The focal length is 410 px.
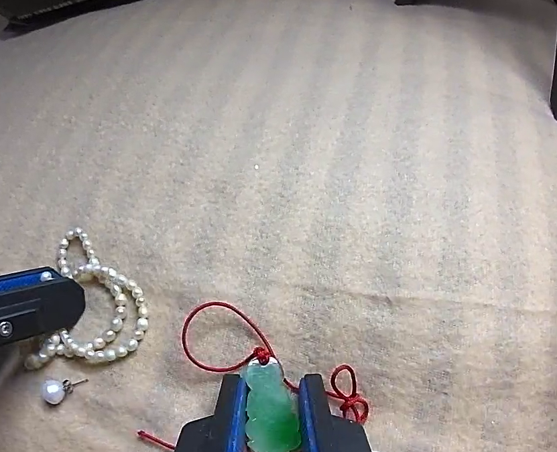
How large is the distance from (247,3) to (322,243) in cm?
18.2

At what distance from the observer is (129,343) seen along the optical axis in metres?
0.133

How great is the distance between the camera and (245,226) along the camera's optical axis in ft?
0.495

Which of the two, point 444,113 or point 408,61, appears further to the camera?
point 408,61

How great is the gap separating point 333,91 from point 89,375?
6.16 inches

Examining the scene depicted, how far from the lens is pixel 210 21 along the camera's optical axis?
232 millimetres

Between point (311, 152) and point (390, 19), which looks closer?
point (311, 152)

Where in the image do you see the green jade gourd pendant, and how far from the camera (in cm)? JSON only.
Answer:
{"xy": [271, 415], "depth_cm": 11.4}

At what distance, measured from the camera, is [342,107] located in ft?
0.576

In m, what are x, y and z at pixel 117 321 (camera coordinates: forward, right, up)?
(0.138, -0.058, -0.033)

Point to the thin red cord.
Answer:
(214,335)

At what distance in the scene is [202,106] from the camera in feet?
0.621

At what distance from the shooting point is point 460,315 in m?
0.122

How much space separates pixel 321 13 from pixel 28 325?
8.55 inches

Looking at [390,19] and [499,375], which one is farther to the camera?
[390,19]

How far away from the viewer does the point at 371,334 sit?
0.124 metres

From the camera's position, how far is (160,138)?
18.3 centimetres

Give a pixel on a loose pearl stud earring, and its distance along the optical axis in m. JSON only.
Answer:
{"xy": [53, 392], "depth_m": 0.125}

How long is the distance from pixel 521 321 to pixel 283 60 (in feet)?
0.526

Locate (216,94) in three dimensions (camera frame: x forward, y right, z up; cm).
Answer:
(19.2, -3.0, 6.4)
